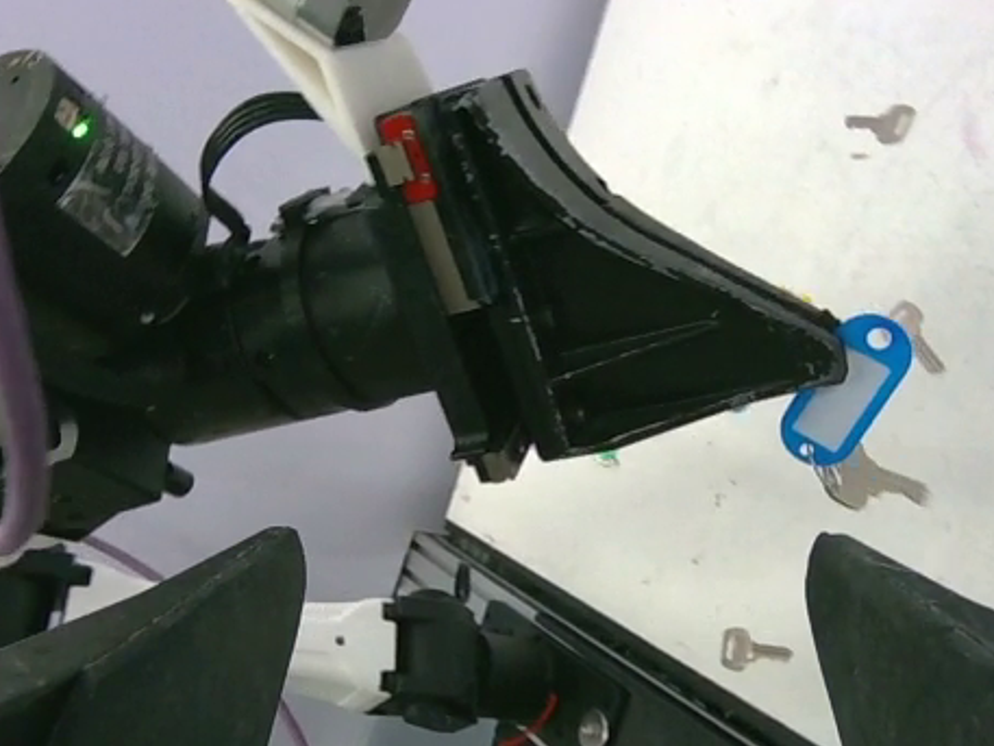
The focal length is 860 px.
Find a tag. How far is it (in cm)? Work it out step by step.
Location: (853, 392)
Edges: (800, 460), (892, 321)
Span in pixels = sqrt((892 - 800)^2 + (460 - 321)^2) = 167 px
Physical span ≈ 4.8 cm
Distance from the camera = focal length * physical span / span in pixels = 860 * 4.8 / 167 = 24.7 cm
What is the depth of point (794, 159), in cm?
59.0
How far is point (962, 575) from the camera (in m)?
0.42
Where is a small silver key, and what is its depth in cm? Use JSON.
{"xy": [875, 483], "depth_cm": 47.2}
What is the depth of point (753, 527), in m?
0.54
